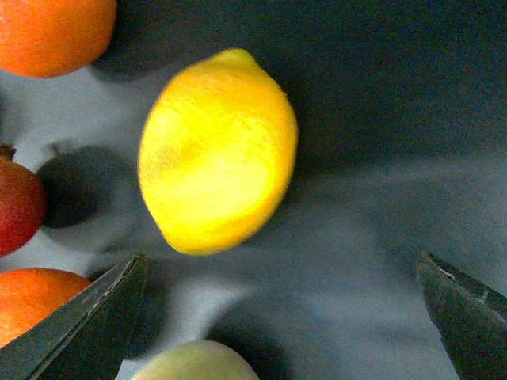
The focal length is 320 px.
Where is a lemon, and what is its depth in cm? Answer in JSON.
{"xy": [218, 150], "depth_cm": 11.3}
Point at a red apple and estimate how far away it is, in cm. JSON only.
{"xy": [16, 202], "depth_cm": 18.8}
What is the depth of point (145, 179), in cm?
12.9
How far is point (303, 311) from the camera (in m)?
0.16
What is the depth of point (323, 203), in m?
0.15
